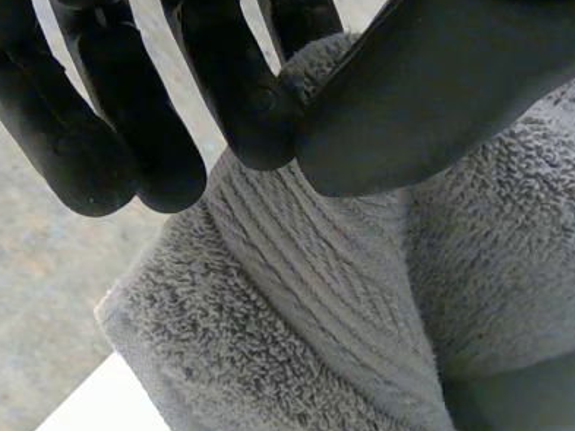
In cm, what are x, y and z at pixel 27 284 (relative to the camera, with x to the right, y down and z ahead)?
(-31.9, 8.4, 68.4)

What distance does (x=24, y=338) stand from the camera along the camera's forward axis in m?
0.686

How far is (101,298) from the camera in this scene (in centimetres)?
72.0

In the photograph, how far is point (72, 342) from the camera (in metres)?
0.709

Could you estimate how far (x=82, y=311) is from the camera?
2.333 ft

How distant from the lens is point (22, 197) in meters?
0.676

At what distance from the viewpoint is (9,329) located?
0.679 m

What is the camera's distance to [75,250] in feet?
2.310

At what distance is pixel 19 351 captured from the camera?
2.247 feet

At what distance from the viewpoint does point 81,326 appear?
0.712 m
